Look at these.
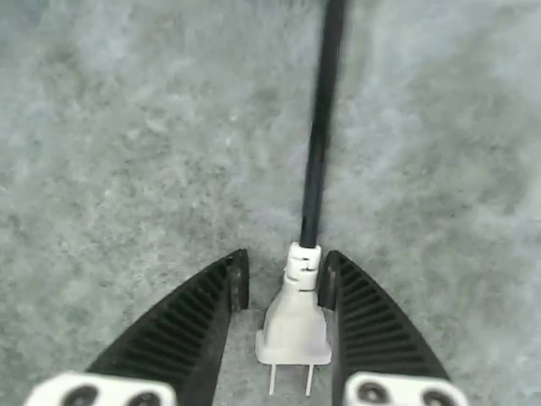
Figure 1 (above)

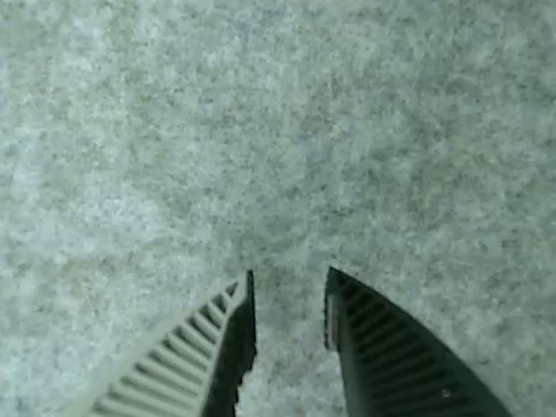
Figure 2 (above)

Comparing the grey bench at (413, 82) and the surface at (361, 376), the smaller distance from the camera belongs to the surface at (361, 376).
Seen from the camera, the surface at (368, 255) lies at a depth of 149 millimetres.
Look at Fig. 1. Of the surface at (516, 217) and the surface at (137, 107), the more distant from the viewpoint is the surface at (516, 217).
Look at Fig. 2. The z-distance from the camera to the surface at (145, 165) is 147 millimetres.
